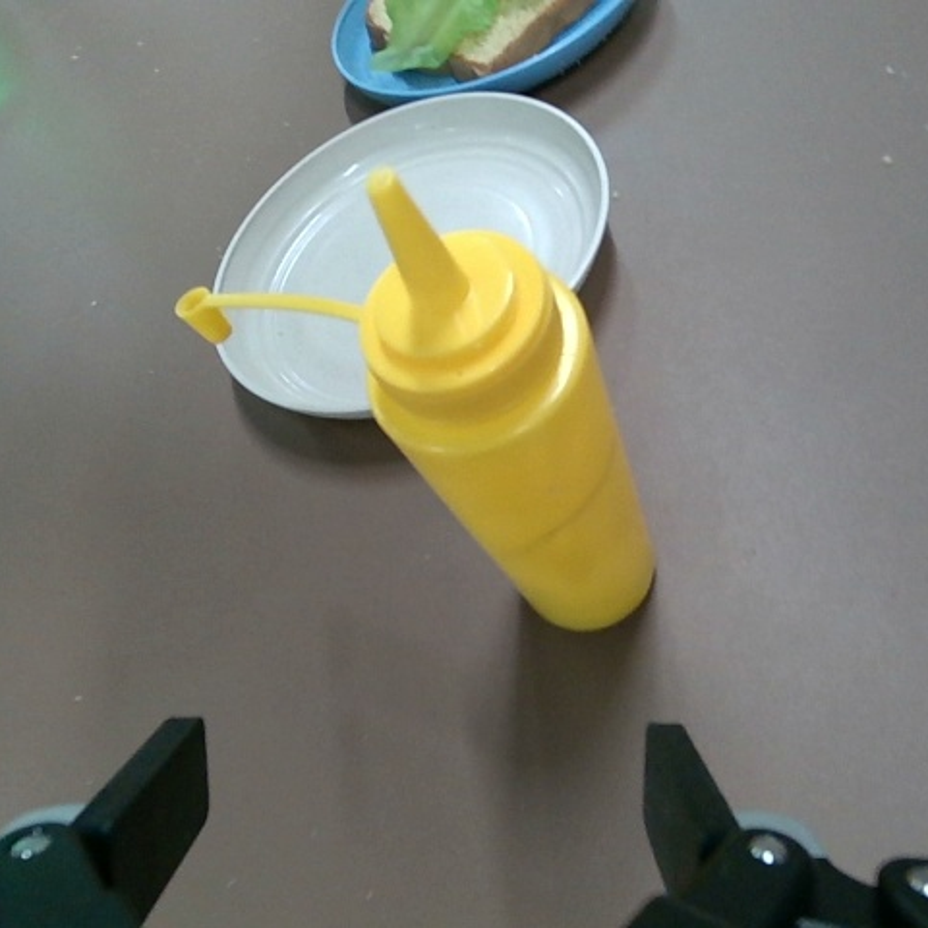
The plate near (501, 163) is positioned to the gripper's right.
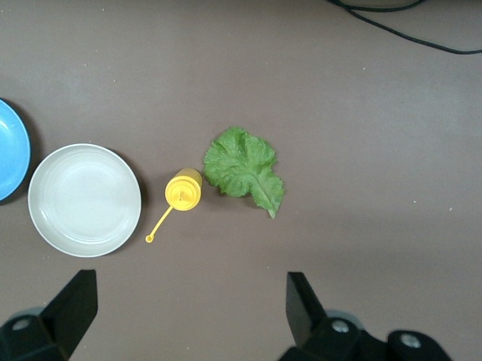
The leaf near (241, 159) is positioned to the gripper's right.
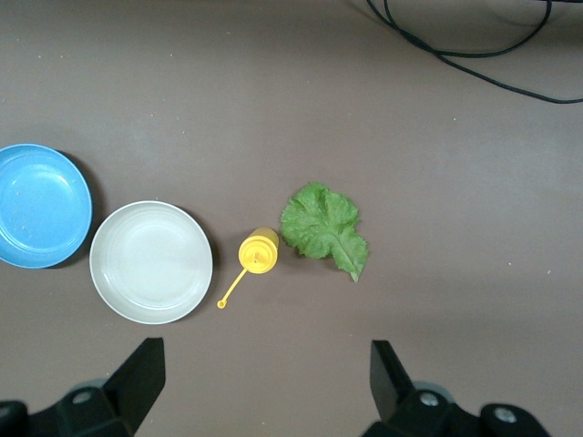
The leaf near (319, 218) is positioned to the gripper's right.
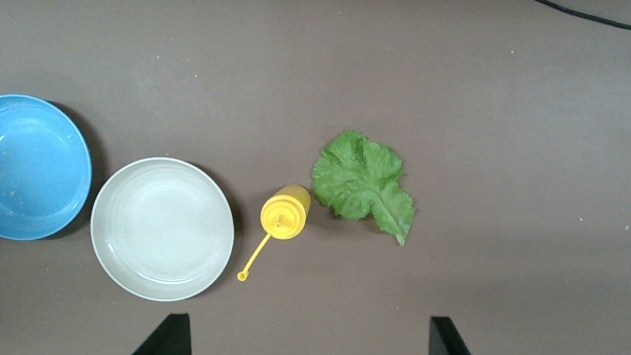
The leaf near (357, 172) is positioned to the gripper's right.
